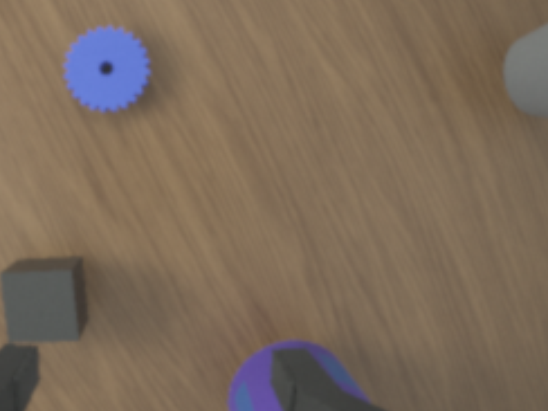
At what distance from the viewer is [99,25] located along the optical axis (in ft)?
0.914

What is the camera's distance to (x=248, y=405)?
0.263 meters

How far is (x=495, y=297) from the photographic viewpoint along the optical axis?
0.333 meters

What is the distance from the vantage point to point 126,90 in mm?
273

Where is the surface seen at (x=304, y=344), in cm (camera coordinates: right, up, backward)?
(1.7, -7.2, -30.3)

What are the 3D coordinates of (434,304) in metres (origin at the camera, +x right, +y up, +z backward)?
(0.092, -0.056, -0.326)

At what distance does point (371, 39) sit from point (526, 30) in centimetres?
10.1

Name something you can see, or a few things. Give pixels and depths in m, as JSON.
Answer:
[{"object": "cube", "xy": [43, 299], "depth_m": 0.255}, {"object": "gear", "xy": [93, 64], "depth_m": 0.268}]

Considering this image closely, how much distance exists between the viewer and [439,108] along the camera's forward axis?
0.314 meters

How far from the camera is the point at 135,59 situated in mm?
272

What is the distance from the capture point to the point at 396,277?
1.050 ft

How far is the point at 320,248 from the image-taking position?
311 mm
